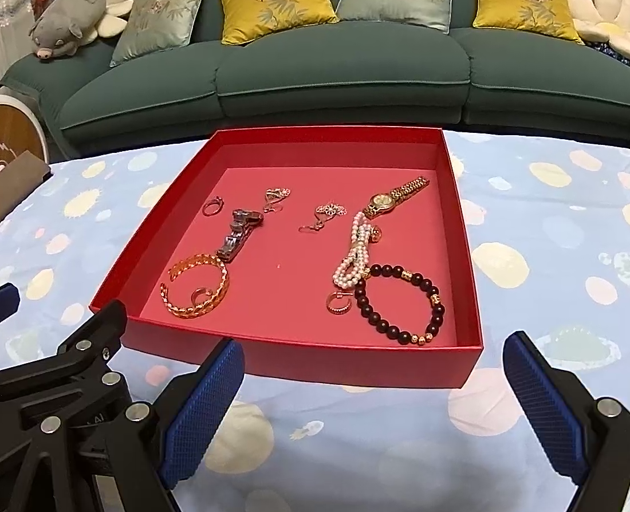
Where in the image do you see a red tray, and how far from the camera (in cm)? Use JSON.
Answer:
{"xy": [279, 353], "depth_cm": 18.2}

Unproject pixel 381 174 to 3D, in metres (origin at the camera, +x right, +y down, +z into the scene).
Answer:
(0.066, -0.083, 0.346)

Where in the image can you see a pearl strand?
(352, 261)

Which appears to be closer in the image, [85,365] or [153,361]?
[85,365]

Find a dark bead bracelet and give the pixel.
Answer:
(400, 304)

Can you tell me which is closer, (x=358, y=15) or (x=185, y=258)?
(x=185, y=258)

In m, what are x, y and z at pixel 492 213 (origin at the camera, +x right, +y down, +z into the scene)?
(0.157, -0.037, 0.285)

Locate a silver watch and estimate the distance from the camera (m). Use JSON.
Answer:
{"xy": [236, 235], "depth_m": 0.295}

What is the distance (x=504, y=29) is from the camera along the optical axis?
34.99 inches

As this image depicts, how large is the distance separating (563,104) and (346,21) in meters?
0.78

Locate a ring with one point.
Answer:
(212, 208)

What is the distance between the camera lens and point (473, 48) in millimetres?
792

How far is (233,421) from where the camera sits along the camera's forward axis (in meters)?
0.19

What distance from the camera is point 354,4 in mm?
1023

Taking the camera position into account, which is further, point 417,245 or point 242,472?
point 417,245

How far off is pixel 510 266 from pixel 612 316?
3.72 inches

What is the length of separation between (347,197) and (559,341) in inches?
8.66

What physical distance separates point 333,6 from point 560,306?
4.247ft

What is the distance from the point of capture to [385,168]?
35.2 cm

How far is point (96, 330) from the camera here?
12.8 centimetres

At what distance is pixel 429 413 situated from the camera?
0.581ft

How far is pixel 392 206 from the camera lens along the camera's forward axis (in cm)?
30.4

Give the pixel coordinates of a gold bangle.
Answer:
(197, 292)
